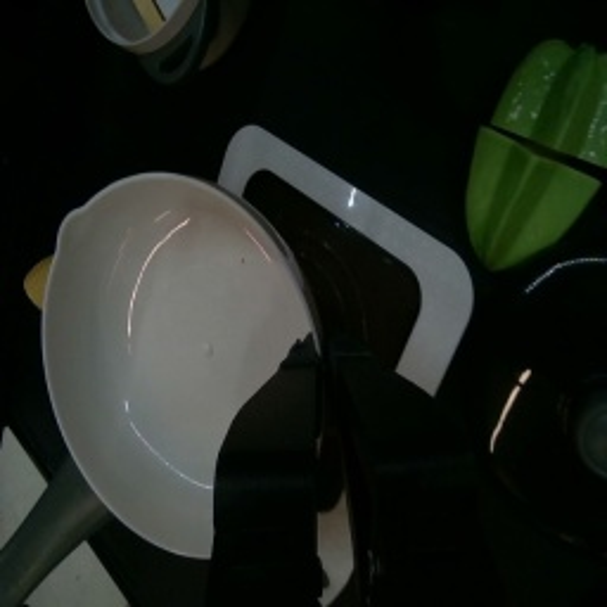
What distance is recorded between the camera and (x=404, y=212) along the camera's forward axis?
20.0 centimetres

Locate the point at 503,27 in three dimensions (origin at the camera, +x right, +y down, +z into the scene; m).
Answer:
(0.096, -0.099, 0.178)

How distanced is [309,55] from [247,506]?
0.696ft

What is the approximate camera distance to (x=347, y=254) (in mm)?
192

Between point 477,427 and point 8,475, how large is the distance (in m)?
0.470

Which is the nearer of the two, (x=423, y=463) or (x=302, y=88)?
(x=423, y=463)

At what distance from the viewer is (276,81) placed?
0.783 ft

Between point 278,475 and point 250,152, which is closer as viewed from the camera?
point 278,475

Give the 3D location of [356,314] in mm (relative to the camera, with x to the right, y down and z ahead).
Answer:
(26, 5, 191)

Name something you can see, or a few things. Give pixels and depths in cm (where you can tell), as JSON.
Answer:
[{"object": "pan", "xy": [167, 344]}, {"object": "stove", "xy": [359, 250], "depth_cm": 18.9}, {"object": "green pepper", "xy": [544, 143], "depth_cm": 14.5}]

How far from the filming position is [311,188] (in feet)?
0.659

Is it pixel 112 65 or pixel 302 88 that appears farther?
pixel 112 65

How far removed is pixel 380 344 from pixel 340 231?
0.159ft

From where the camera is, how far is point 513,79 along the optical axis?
0.510 ft

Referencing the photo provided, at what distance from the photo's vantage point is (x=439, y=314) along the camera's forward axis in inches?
6.73

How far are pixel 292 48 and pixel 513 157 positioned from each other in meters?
0.144

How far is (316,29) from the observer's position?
22.5 cm

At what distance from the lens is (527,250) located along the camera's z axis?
0.527ft
